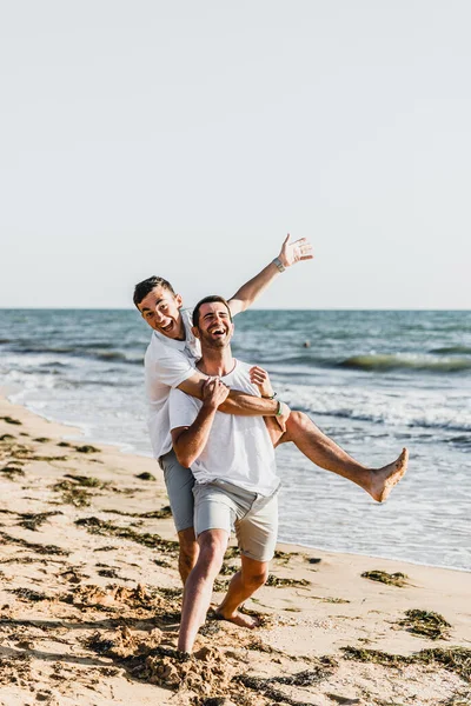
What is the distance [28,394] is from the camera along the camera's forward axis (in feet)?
58.0

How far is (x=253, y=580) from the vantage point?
4.48m

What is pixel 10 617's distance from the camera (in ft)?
14.1

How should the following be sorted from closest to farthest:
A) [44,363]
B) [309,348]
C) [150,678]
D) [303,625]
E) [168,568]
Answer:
[150,678] < [303,625] < [168,568] < [44,363] < [309,348]

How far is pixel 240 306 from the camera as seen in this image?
499 cm

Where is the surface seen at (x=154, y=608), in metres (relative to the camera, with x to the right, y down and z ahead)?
(-0.47, 1.50, 4.71)

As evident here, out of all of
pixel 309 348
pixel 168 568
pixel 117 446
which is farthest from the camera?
pixel 309 348

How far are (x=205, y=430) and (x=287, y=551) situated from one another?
273 cm

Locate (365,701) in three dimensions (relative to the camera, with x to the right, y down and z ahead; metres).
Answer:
(0.60, 1.61, 3.71)

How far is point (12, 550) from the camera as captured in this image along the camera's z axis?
18.4 feet

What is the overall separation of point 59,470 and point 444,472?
4.40 m

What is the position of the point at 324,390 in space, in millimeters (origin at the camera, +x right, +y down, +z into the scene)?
(2046, 854, 18531)

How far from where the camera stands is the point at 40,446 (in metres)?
10.6

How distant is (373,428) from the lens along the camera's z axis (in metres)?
12.5

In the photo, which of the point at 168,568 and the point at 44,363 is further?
the point at 44,363

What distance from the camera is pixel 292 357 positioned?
30.5 metres

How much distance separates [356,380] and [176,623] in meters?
17.4

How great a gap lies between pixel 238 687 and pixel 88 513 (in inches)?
142

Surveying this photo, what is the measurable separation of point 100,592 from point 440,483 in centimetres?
491

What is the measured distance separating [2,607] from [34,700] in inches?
47.2

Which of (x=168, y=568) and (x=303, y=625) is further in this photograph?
(x=168, y=568)

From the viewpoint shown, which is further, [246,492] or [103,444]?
[103,444]

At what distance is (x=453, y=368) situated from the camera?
24688mm
